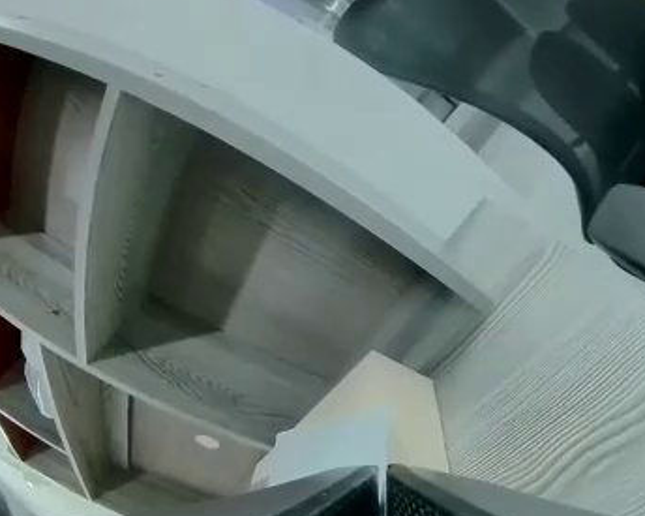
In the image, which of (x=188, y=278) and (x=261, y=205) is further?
(x=188, y=278)

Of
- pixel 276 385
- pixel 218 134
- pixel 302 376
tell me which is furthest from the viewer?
pixel 302 376

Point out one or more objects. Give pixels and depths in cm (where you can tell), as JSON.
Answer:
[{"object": "sheet", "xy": [330, 460]}, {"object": "folder", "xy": [398, 393], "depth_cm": 15.7}]

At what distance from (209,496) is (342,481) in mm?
833

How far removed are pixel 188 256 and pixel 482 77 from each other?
1.540 ft

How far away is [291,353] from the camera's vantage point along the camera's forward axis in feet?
1.245

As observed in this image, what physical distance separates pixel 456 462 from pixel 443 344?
0.095 m

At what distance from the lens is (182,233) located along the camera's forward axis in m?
0.327

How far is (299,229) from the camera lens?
312 millimetres

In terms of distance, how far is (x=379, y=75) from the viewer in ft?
0.815

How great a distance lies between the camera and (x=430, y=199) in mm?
283

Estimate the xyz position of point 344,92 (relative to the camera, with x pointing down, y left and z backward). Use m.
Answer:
(-0.153, -0.015, -0.257)

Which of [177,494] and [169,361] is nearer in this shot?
[169,361]

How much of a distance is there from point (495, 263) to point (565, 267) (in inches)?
2.54

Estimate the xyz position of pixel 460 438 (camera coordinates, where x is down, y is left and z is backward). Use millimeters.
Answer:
(104, -79, -130)

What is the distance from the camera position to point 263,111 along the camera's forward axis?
27.1 cm

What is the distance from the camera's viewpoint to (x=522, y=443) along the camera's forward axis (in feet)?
0.309

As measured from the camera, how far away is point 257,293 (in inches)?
13.71
